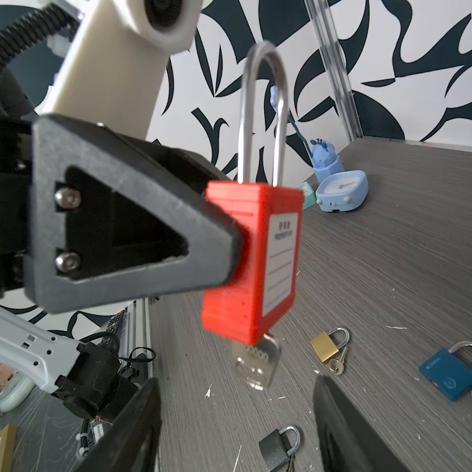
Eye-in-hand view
Operator: If a push sent the small brass padlock at column 323, row 343 sliding toward the blue padlock at column 443, row 369, which direction would it head from the camera's viewpoint, left or right?
Robot: Right.
Operator: Is the silver key at column 336, row 364 closer to the image's left edge than to its right edge?
Robot: No.
Operator: Putting the red padlock at column 244, row 307 into the spot the silver key at column 336, row 364 currently occupies means moving it which way in the image, right or left?
Robot: Right.
Operator: Which horizontal direction in the image must a gripper holding the blue padlock at column 443, row 369 go to deliver it to the small brass padlock at column 323, row 343, right or left?
Robot: Left.
